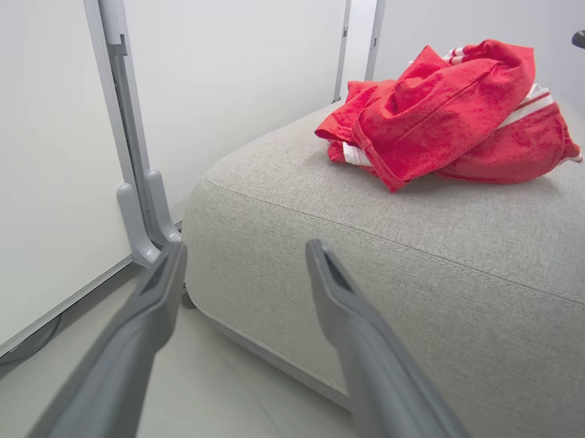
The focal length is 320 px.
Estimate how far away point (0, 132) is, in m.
0.435
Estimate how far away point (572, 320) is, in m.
0.238
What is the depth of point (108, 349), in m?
0.068
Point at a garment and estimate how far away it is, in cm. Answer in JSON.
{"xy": [460, 120], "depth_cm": 28.7}
